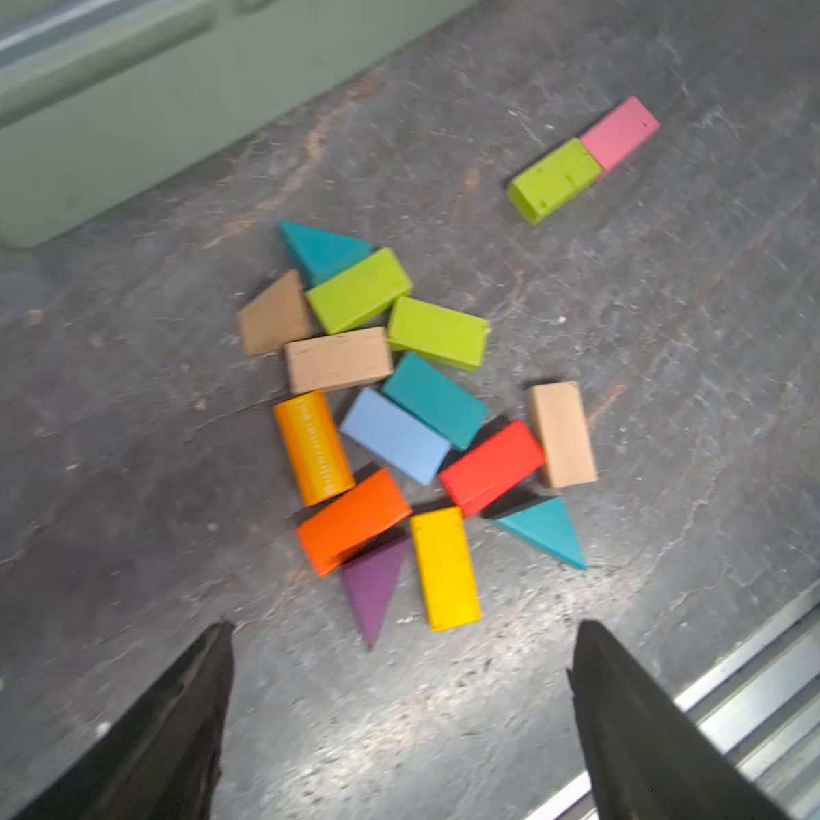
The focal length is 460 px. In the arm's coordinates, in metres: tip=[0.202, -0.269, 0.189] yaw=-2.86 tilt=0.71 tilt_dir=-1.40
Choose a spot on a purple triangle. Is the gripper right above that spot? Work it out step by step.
Purple triangle: pixel (374, 588)
Going straight down, the gripper lands at: (371, 572)
Gap right in the picture ≈ 0.002 m
Gap up in the picture ≈ -0.007 m
Picture right, in the arm's axes = (cos(yaw), sin(yaw)) = (cos(-2.86), sin(-2.86)) = (-0.961, -0.278)
Picture up, in the arm's axes = (-sin(yaw), cos(yaw)) = (0.278, -0.961)
Move = gap right · picture right + gap up · picture up = 0.002 · (-0.961, -0.278) + (-0.007) · (0.278, -0.961) = (-0.004, 0.006) m
Goal = tip + move = (0.202, -0.269) + (-0.004, 0.006) = (0.198, -0.263) m
Distance to move = √((-0.004)² + 0.006²) = 0.007 m
Lined up (within 0.02 m)? 0.007 < 0.02, so yes
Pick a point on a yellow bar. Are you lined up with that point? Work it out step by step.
Yellow bar: pixel (444, 569)
Going straight down, the gripper lands at: (371, 572)
Gap right in the picture ≈ 0.042 m
Gap up in the picture ≈ 0.000 m
Picture right, in the arm's axes = (cos(yaw), sin(yaw)) = (cos(-2.86), sin(-2.86)) = (-0.961, -0.278)
Picture up, in the arm's axes = (-sin(yaw), cos(yaw)) = (0.278, -0.961)
Move = gap right · picture right + gap up · picture up = 0.042 · (-0.961, -0.278) + 0.000 · (0.278, -0.961) = (-0.040, -0.012) m
Goal = tip + move = (0.202, -0.269) + (-0.040, -0.012) = (0.162, -0.281) m
Distance to move = √((-0.040)² + (-0.012)²) = 0.042 m
Lined up (within 0.02 m)? 0.042 ≥ 0.02, so no
